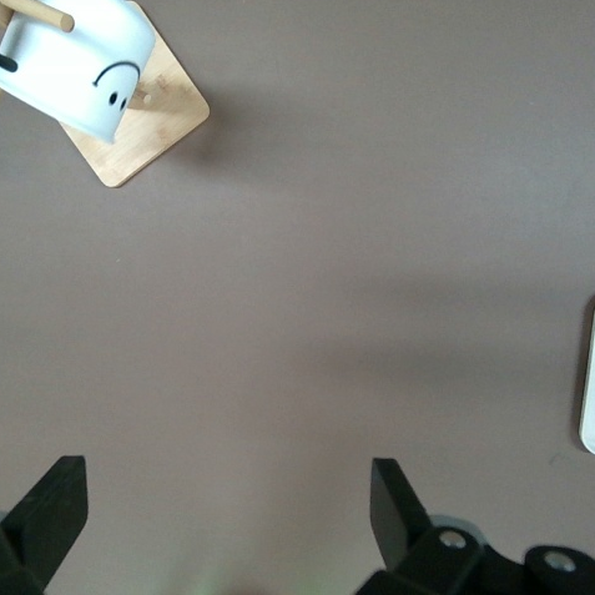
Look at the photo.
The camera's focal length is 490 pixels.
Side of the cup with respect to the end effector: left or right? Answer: left
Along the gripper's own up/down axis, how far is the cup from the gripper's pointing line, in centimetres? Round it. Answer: up: 19 cm
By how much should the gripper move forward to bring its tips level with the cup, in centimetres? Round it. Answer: 15 cm
